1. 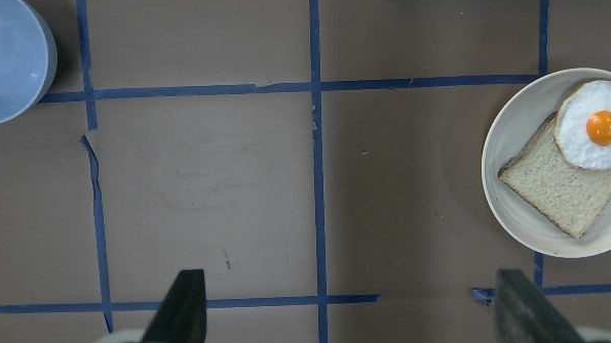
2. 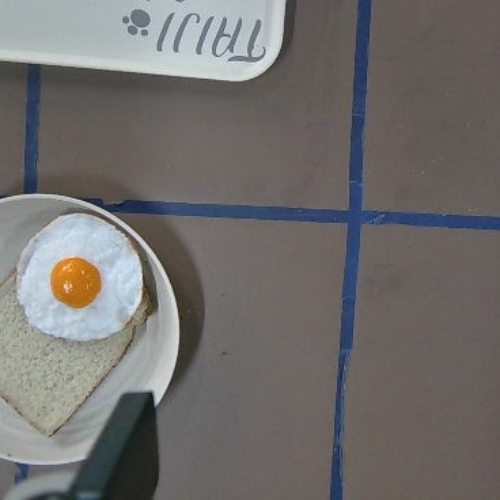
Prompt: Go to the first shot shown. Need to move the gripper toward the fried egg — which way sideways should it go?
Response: Right.

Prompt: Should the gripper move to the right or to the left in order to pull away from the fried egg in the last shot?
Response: Right.

